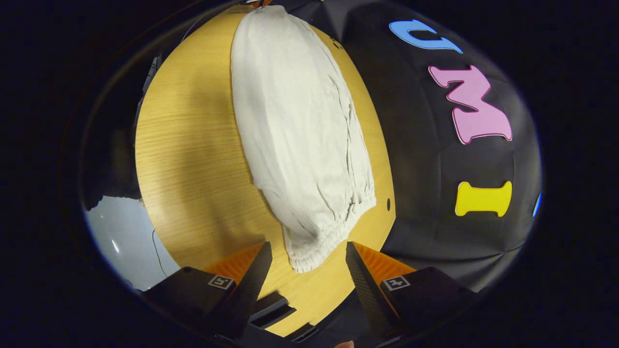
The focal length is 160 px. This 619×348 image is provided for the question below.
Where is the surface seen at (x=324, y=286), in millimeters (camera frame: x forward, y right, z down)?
(209, 25, 218)

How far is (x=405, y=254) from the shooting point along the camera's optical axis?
554 millimetres

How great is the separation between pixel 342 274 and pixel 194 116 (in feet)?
1.197

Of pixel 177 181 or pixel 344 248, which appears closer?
pixel 177 181

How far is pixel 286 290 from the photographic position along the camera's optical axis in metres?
0.152

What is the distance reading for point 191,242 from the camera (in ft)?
0.292

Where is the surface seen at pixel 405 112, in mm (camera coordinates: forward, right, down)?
(555, 434, -342)

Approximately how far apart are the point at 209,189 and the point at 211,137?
5.3cm

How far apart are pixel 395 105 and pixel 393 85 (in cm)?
11.3

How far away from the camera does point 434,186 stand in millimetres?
561

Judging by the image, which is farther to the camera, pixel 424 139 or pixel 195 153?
pixel 424 139

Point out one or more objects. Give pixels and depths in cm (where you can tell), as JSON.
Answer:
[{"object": "trousers", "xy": [299, 130]}, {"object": "gathered elastic waist", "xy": [333, 237]}, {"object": "black cloth wall", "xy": [435, 145], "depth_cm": 50.7}]

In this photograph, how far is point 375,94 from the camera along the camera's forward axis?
22.86 inches

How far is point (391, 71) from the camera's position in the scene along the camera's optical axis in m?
0.472

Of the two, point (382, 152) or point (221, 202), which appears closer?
point (221, 202)

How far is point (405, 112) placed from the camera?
0.556m

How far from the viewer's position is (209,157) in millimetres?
113

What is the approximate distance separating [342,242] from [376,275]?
0.191 m
